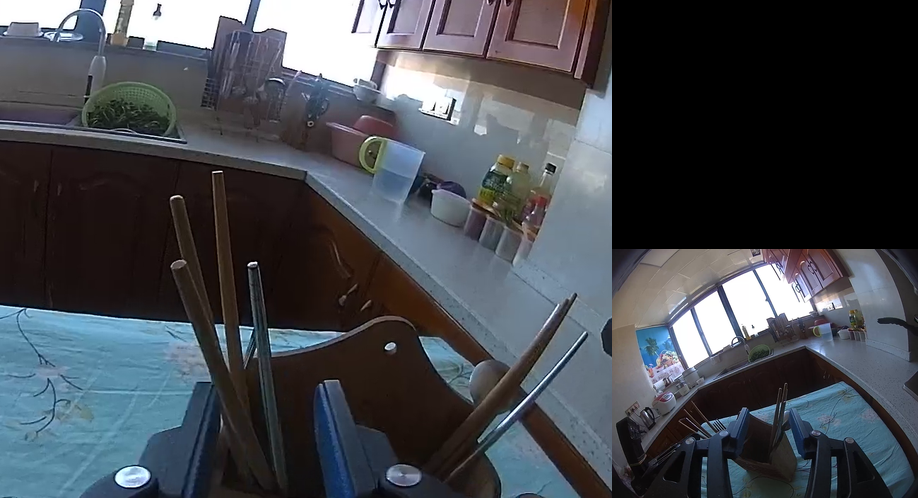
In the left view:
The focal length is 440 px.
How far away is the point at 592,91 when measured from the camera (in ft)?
2.596

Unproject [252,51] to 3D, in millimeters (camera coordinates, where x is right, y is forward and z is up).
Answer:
(-183, 1481, 720)

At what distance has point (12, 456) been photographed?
22.8 cm

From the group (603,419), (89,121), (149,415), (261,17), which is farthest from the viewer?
(261,17)

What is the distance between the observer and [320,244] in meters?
1.156

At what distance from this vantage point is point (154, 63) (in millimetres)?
1484

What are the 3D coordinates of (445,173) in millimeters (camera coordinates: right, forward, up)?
(516, 1550, 283)

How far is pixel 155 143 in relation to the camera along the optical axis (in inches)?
43.12

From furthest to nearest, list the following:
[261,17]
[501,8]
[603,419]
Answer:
[261,17] → [501,8] → [603,419]

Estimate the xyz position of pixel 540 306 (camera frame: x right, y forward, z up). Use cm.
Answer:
(45.9, 76.3, -10.0)

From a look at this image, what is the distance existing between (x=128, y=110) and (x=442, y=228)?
1021 millimetres

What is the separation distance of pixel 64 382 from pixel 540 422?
1.750ft

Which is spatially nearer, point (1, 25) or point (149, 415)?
point (149, 415)

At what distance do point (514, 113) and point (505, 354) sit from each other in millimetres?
1003

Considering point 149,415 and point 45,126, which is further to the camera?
point 45,126

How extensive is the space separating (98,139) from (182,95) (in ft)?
2.037

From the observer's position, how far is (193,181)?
116.6 centimetres

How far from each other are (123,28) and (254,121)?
633mm

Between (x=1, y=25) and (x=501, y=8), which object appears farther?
(x=1, y=25)

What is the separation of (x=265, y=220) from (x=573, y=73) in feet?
3.028

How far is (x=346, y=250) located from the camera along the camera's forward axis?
103.7 cm

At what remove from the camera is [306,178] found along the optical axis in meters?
1.259

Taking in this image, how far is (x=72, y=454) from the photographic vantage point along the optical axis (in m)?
0.253
